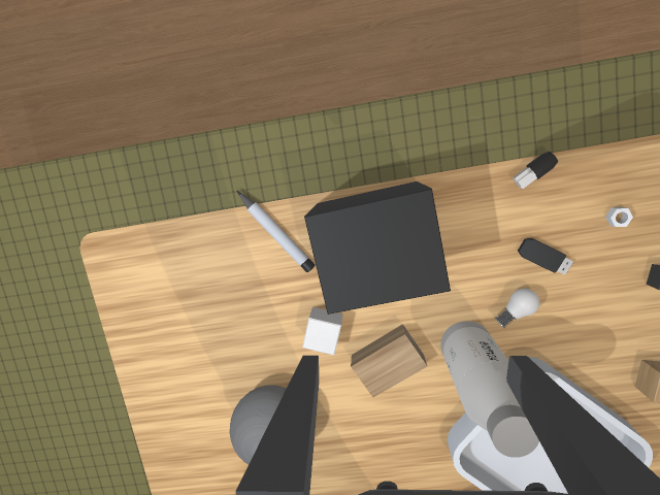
the bottle @ 487,388 z-depth:
30.7cm
distance from camera to the spot at 261,56:
123.4cm
depth reading for the box @ 377,248:
30.9cm
Euclidean the bulb @ 519,306–the plug @ 535,169:
12.0cm
camera depth of the plug @ 535,169:
36.5cm
distance from camera to the bulb @ 519,306:
38.2cm
the block @ 323,331 z distance from camera:
39.3cm
